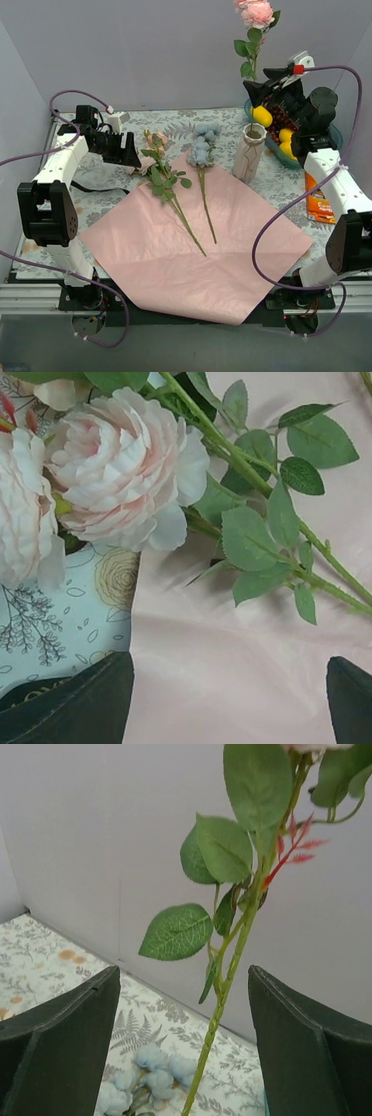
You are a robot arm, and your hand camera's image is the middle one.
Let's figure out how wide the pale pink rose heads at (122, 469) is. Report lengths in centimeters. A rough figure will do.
7
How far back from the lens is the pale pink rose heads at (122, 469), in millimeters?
179
